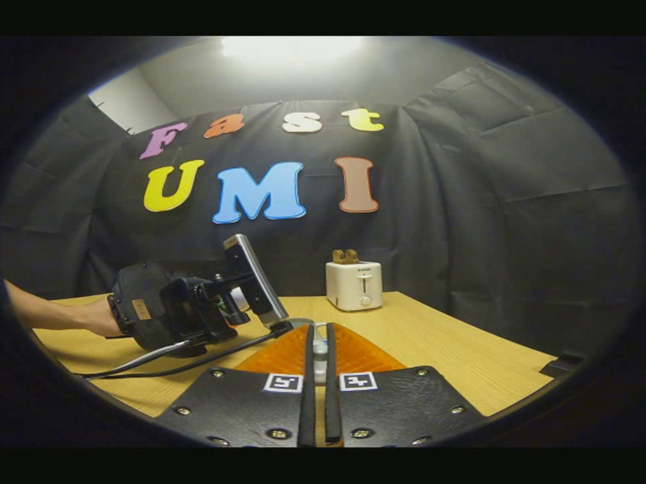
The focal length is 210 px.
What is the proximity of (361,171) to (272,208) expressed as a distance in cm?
40.0

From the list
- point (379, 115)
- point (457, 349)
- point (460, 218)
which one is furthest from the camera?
point (379, 115)

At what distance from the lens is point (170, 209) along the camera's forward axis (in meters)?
0.725

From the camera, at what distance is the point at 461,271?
2.004ft

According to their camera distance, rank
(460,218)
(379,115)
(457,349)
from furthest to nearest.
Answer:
1. (379,115)
2. (460,218)
3. (457,349)

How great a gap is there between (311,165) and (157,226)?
771 millimetres

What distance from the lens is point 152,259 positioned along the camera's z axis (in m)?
0.693

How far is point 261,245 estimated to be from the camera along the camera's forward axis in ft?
2.418

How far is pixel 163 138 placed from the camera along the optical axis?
710mm

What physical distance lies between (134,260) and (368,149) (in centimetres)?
125.0

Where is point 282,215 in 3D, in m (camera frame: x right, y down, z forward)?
(-0.150, -0.114, 0.748)

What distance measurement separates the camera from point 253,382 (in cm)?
5.7

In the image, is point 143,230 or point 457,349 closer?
point 457,349

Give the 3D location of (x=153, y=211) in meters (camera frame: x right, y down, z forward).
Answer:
(-0.812, -0.196, 0.705)

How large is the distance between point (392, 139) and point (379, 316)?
86.7 cm

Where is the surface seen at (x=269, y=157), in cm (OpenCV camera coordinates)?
(-21.5, -41.0, 76.8)

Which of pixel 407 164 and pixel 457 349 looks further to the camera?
pixel 407 164

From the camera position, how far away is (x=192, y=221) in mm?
731

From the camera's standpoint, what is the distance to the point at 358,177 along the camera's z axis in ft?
2.556

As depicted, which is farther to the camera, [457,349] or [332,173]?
[332,173]

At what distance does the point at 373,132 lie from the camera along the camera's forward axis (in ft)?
2.644

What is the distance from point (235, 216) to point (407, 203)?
68.8cm

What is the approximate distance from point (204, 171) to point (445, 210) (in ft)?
3.435
